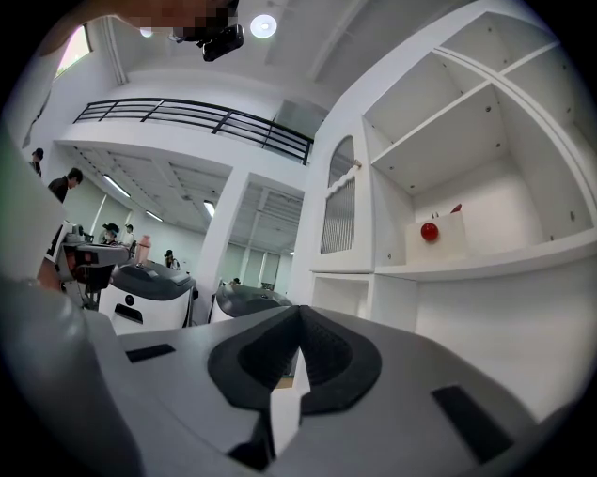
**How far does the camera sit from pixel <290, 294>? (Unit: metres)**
The depth is 1.376 m.

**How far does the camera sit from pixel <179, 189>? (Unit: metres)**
The depth is 2.378 m.

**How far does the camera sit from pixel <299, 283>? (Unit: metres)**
The depth is 1.248 m.

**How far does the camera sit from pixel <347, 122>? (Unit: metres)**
The depth is 1.113 m.

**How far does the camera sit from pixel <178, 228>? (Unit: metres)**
The depth is 5.042 m.

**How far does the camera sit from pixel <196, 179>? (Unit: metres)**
The depth is 2.245 m.

